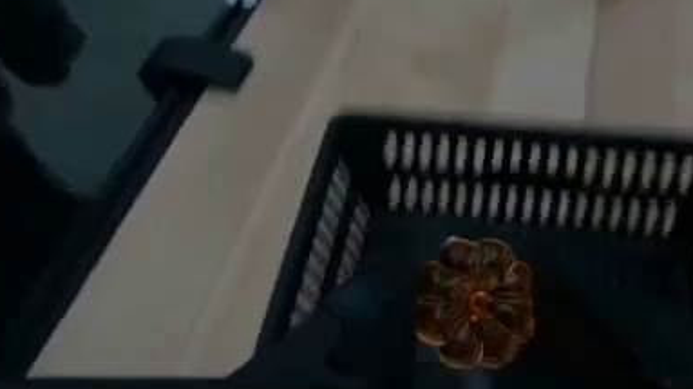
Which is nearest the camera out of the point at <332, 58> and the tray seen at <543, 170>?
The tray seen at <543, 170>
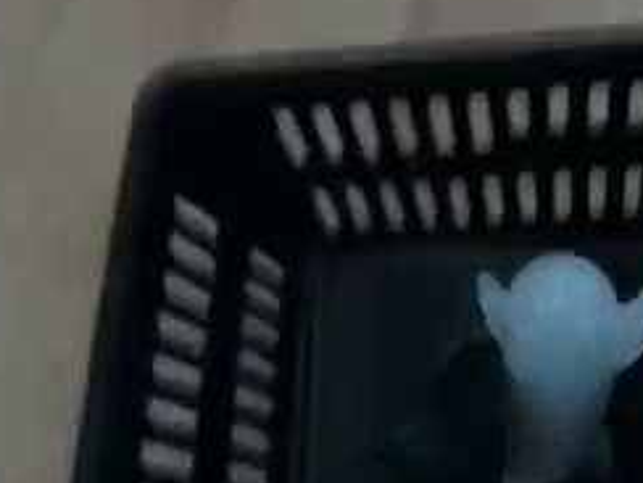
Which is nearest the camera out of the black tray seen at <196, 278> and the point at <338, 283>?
The black tray seen at <196, 278>
